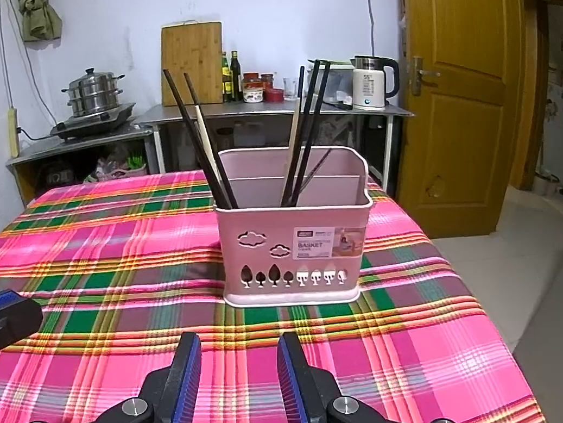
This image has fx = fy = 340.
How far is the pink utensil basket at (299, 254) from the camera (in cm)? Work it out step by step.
Physical size ~ 13.9 cm
Opposite edges: (218, 228), (367, 224)
Size in the image = sqrt((367 - 218)**2 + (228 - 224)**2) = 149 px
Depth = focal length * physical size / size in the image = 340 * 13.9 / 149 = 31.7 cm
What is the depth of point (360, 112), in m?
1.221
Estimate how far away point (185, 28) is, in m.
1.384
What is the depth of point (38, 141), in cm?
145.1
